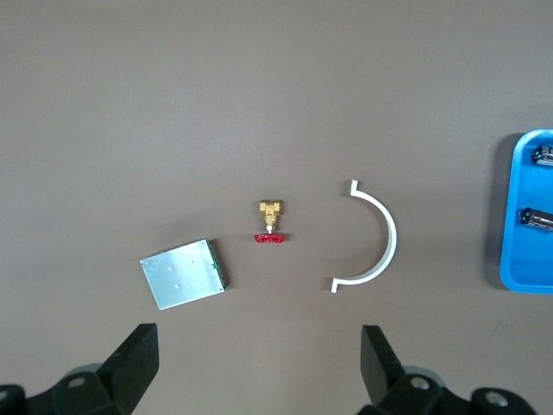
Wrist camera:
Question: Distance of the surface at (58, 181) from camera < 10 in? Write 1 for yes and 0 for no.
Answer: 0

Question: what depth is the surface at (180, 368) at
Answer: 26.6 in

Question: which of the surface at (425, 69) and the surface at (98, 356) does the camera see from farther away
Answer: the surface at (98, 356)

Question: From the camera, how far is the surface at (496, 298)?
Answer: 23.3 in

